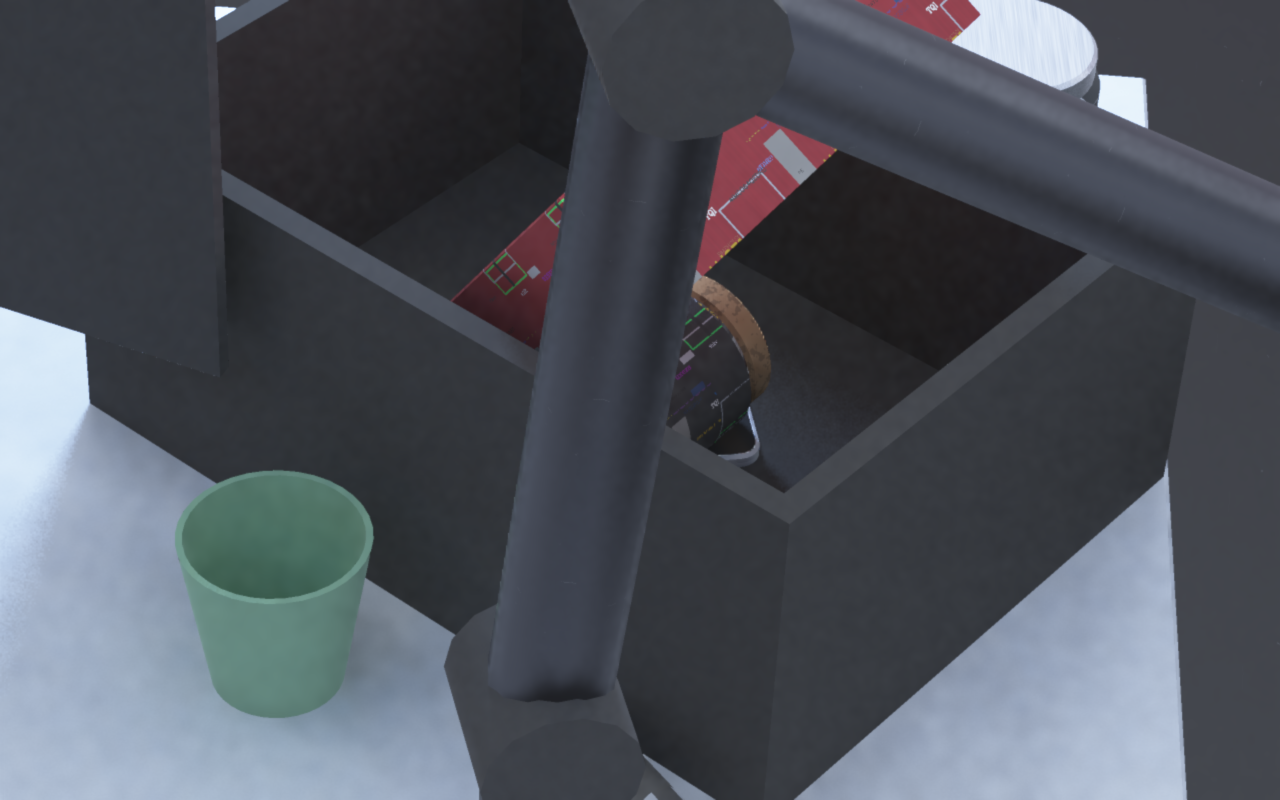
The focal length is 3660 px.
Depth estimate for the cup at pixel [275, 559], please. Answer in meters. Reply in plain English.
Around 1.58 m.
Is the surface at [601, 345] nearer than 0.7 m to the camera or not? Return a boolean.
false
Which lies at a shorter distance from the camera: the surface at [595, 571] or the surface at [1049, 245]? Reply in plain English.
Going with the surface at [595, 571].
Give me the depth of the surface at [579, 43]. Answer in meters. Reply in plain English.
1.80 m.
